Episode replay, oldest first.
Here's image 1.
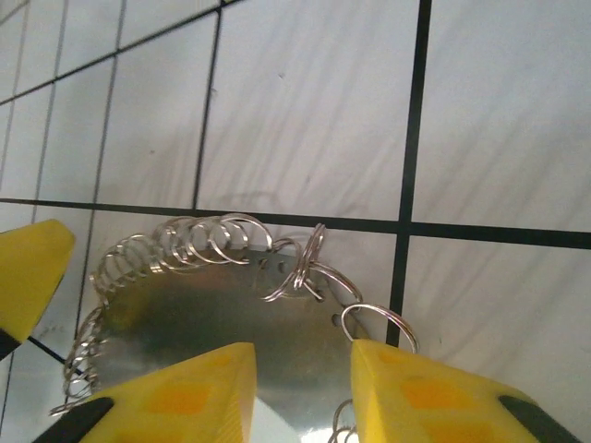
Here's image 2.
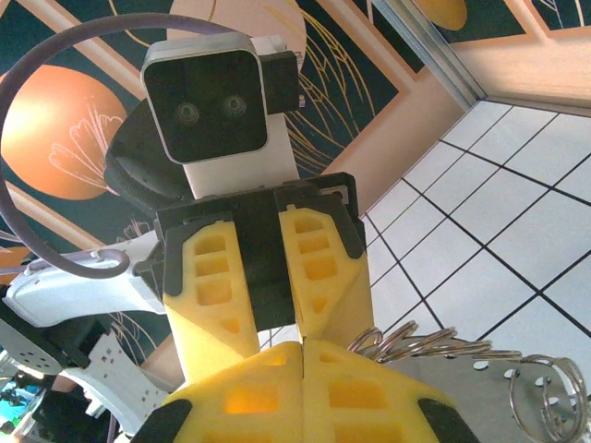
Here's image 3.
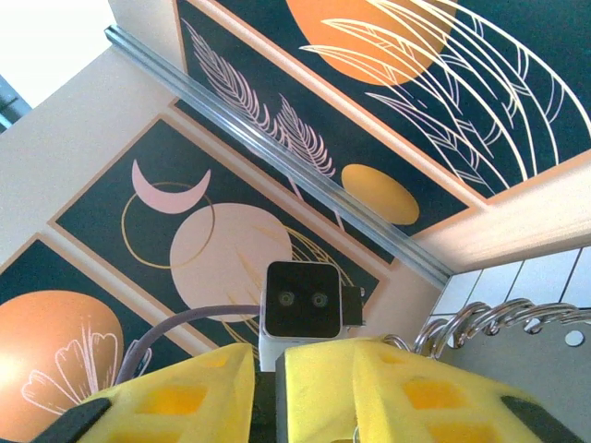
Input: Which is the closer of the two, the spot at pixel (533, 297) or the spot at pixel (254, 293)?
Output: spot at pixel (533, 297)
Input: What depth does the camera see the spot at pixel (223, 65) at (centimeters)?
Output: 70.1
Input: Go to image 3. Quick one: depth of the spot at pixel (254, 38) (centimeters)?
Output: 58.3
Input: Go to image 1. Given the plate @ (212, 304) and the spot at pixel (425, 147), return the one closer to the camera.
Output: spot at pixel (425, 147)
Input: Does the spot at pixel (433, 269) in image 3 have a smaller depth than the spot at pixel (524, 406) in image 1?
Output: no
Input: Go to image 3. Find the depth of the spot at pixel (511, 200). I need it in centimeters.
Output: 52.6
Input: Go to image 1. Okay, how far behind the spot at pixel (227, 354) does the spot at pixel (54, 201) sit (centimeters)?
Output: 18.4
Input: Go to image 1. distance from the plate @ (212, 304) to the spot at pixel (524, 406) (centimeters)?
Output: 11.6
